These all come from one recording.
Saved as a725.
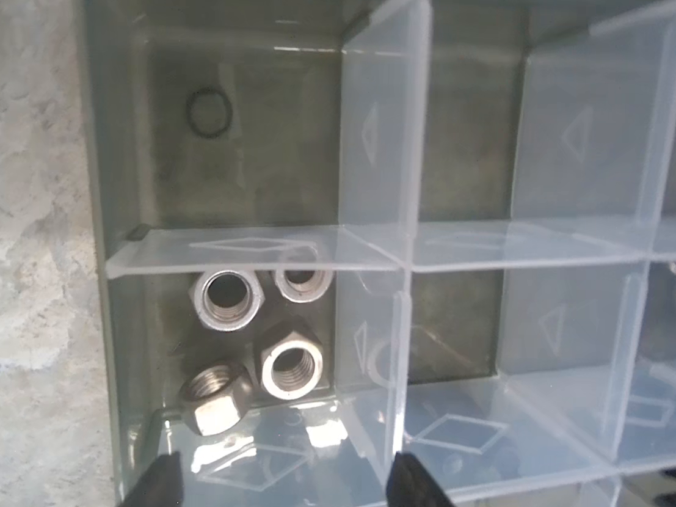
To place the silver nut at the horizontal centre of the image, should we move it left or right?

Right.

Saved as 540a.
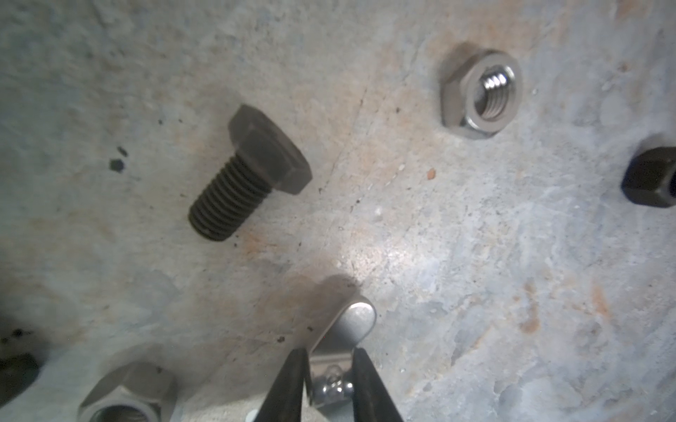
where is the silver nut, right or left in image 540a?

Right.

